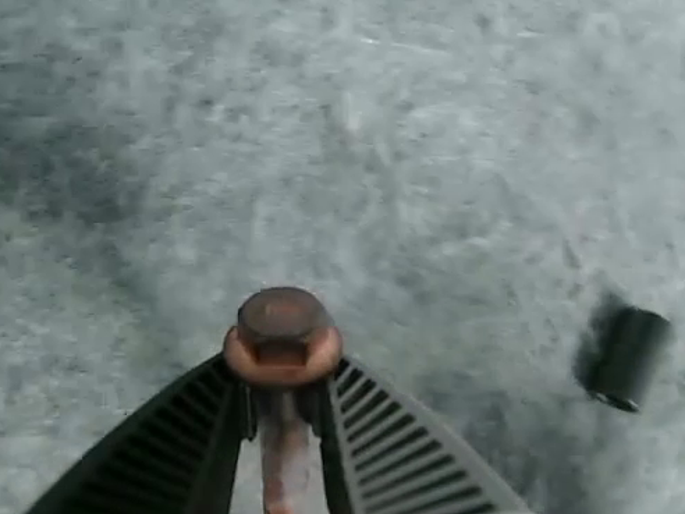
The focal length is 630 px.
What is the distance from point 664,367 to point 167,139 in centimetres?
19.9

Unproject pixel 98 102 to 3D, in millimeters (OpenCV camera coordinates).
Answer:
(-70, -44, 176)

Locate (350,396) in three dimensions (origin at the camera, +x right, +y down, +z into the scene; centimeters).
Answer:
(0.1, 2.4, 10.7)

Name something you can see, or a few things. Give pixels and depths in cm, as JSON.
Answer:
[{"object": "sleeve", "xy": [624, 358], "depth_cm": 22.5}, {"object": "rusty bolt", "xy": [280, 337], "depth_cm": 11.2}]

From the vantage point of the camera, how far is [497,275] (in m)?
0.22

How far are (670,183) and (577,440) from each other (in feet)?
0.36

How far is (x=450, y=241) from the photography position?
0.21 m

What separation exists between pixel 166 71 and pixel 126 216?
4.5 centimetres

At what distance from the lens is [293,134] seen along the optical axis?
7.79 inches

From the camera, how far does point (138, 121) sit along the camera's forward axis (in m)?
0.18

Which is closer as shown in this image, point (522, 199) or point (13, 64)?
point (13, 64)

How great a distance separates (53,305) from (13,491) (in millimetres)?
49

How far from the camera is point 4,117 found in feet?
0.55

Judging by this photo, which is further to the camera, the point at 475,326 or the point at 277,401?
the point at 475,326

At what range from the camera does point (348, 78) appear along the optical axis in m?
0.21

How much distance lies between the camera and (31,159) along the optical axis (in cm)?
16.8

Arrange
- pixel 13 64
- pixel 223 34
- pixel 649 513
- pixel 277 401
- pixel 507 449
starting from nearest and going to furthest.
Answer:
pixel 277 401, pixel 13 64, pixel 223 34, pixel 507 449, pixel 649 513

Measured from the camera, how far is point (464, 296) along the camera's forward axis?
21.5 centimetres
